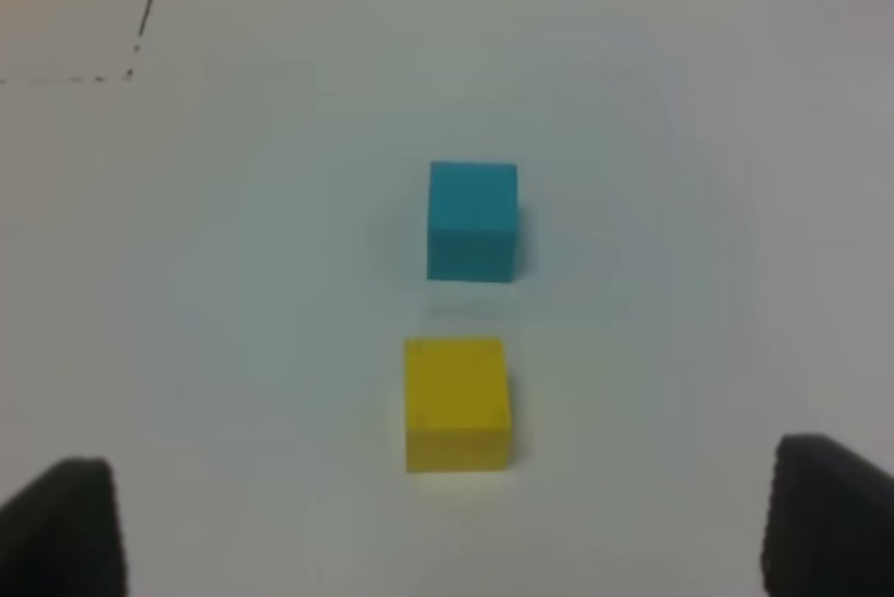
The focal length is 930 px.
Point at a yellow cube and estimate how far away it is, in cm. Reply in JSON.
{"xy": [457, 394], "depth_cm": 36.0}
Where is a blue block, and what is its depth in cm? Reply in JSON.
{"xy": [473, 193], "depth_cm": 41.8}
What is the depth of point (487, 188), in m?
0.419
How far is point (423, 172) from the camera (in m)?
0.482
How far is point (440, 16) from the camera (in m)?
0.564
